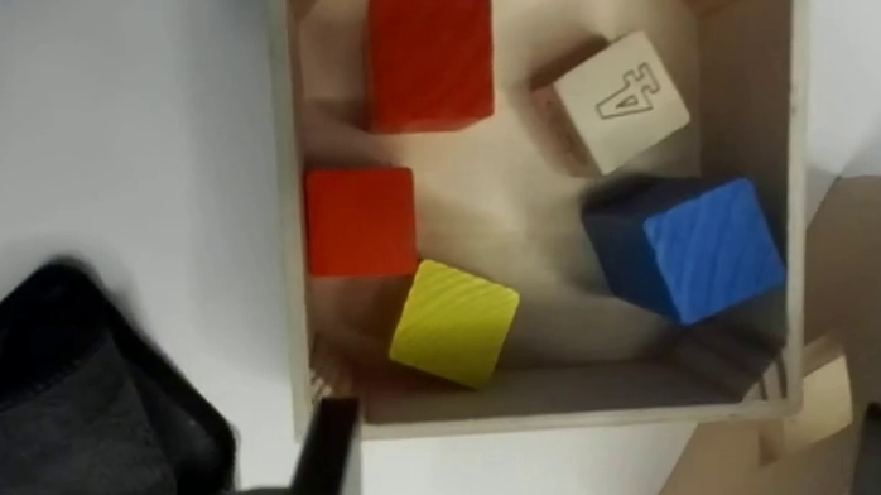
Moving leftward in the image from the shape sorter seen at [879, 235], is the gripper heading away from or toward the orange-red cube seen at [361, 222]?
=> toward
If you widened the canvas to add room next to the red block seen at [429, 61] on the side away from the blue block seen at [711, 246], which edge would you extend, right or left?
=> left
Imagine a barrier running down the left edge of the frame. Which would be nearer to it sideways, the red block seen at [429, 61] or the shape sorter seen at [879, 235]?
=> the red block
